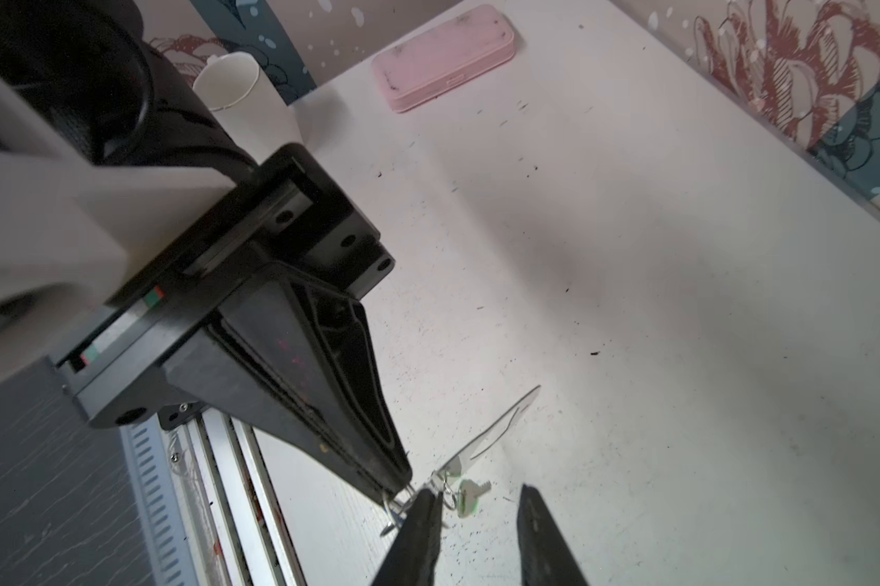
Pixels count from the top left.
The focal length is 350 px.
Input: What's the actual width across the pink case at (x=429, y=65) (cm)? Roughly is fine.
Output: about 9 cm
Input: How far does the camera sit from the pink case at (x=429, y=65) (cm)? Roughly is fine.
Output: about 50 cm
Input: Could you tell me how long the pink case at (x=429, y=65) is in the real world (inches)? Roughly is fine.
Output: about 8 in
